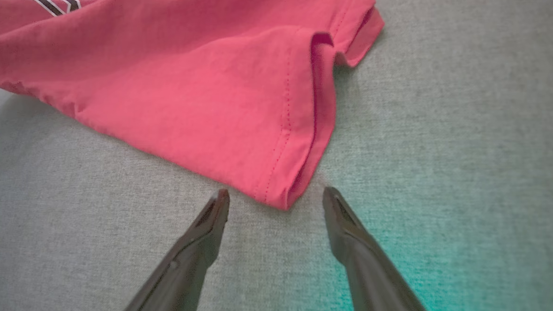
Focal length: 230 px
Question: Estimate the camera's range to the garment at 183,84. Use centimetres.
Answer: About 15.6 cm

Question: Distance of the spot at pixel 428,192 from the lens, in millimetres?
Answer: About 96 mm

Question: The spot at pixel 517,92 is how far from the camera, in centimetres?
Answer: About 10.5 cm

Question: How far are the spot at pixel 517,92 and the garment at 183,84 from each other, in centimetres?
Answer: About 17.9 cm

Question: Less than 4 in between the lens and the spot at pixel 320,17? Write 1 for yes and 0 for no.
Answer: 0

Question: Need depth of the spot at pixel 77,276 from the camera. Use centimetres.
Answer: About 11.8 cm

